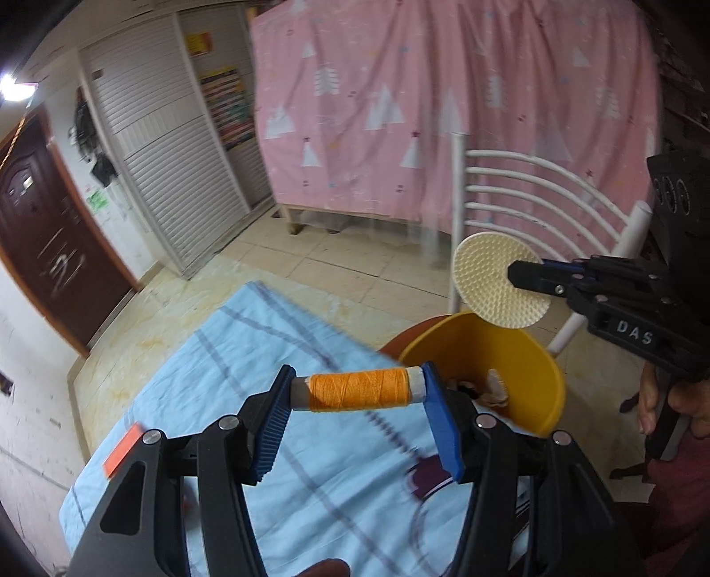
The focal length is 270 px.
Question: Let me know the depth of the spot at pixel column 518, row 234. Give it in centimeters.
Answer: 42.5

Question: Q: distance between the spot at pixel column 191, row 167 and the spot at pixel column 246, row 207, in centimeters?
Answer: 61.6

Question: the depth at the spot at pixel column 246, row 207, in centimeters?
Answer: 199.9

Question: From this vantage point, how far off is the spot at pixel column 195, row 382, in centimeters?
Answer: 25.8

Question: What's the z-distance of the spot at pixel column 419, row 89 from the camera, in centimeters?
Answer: 84.4

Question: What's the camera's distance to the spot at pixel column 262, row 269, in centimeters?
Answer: 163.3

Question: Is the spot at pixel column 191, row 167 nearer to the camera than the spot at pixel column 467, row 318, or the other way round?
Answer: spot at pixel column 467, row 318

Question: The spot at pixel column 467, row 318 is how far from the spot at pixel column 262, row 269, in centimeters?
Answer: 147.2

